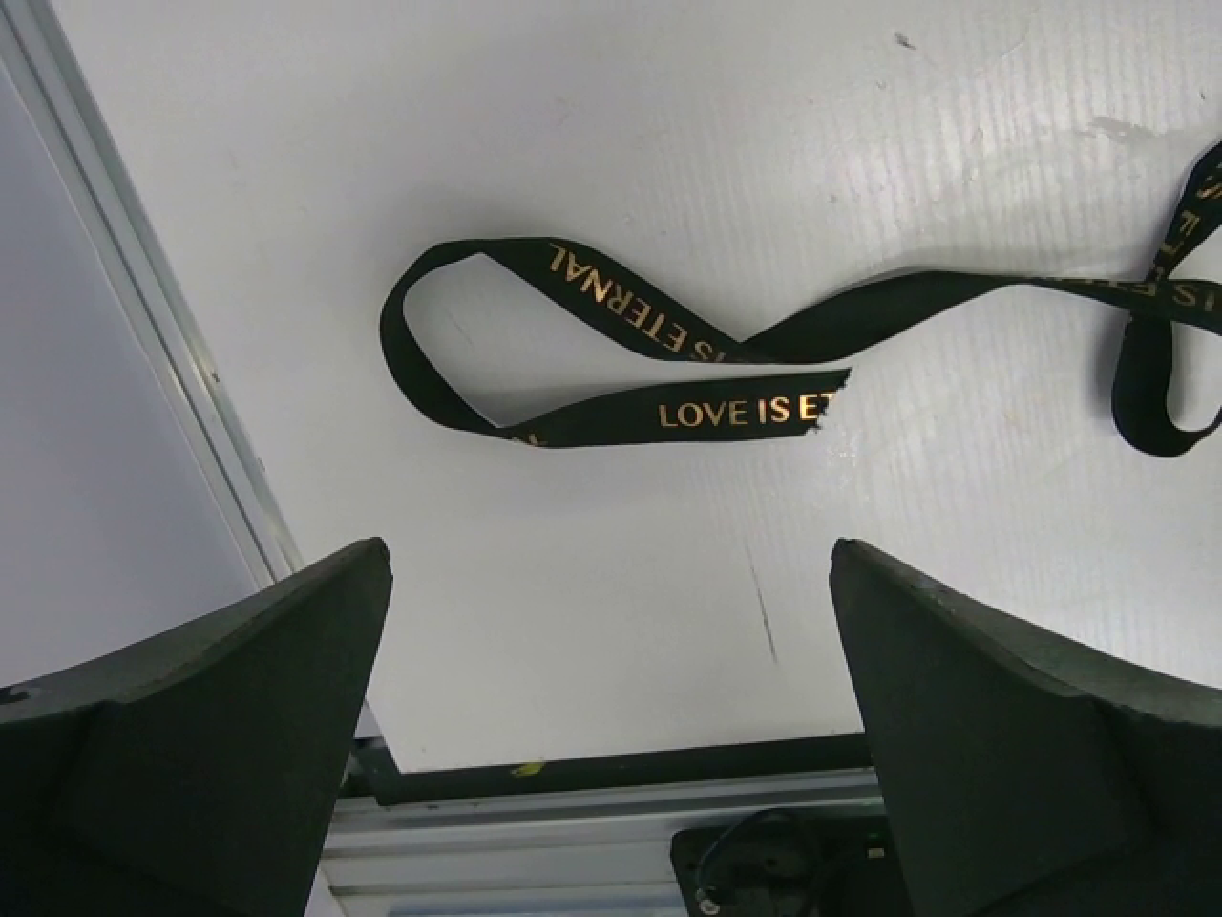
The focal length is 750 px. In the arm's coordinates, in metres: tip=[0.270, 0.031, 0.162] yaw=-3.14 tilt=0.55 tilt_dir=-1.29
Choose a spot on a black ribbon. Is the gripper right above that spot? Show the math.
Black ribbon: at (575, 276)
Going straight down, the gripper lands at: (676, 382)
Error right in the picture ≈ -0.037 m
Error up in the picture ≈ 0.039 m
Picture right, in the arm's axes = (cos(yaw), sin(yaw)) = (cos(-3.14), sin(-3.14)) = (-1.000, -0.002)
Picture up, in the arm's axes = (-sin(yaw), cos(yaw)) = (0.002, -1.000)
Move = error right · picture right + error up · picture up = -0.037 · (-1.000, -0.002) + 0.039 · (0.002, -1.000) = (0.037, -0.039) m
New position = tip + move = (0.270, 0.031) + (0.037, -0.039) = (0.307, -0.008) m
Length of the move = √(0.037² + (-0.039)²) = 0.054 m
Lined up (within 0.02 m)? 0.054 ≥ 0.02, so no
